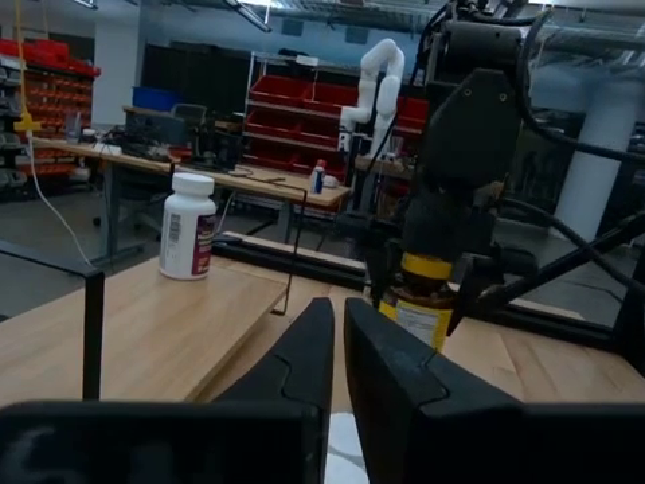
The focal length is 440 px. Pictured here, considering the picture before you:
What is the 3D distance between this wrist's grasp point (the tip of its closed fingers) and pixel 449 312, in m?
0.326

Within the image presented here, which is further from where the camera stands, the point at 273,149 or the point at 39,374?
the point at 273,149

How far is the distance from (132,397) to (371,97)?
8.553 feet

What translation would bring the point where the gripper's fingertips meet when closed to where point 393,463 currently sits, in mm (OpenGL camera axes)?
(6, -16, 39)

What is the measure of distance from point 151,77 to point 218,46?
78.0 centimetres

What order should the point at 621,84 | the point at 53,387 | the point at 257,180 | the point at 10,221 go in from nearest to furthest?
1. the point at 53,387
2. the point at 257,180
3. the point at 10,221
4. the point at 621,84

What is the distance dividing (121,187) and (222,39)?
8.359 feet

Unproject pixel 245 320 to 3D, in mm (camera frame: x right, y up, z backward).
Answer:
(-86, -87, -477)

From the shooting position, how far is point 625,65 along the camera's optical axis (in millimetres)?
4403

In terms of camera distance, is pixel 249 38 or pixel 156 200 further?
pixel 249 38

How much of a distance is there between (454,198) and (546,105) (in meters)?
4.922

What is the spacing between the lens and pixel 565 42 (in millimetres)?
4385

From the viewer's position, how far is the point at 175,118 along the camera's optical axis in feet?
10.840

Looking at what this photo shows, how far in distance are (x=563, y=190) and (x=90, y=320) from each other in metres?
4.999

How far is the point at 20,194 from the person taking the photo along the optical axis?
3.866 metres

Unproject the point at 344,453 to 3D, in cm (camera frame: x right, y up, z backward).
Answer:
(1.5, -14.4, -29.5)

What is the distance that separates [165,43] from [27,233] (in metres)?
2.610

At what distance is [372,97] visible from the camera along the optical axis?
268.2 centimetres

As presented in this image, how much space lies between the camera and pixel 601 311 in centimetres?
330.7

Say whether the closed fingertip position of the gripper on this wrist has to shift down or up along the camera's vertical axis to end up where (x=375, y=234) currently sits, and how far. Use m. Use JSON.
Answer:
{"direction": "up", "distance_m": 0.027}

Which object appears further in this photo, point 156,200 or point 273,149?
point 273,149

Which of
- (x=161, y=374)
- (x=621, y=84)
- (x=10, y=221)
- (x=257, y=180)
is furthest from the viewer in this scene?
(x=621, y=84)

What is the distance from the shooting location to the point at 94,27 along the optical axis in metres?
4.506

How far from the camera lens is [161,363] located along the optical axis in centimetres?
36.6

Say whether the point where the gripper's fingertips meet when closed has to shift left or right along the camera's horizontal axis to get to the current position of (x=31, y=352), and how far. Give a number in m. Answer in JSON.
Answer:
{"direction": "left", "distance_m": 0.245}

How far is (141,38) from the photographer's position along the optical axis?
460.3 cm

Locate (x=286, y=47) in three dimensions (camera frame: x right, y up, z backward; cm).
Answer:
(-38.2, 206.2, -461.9)
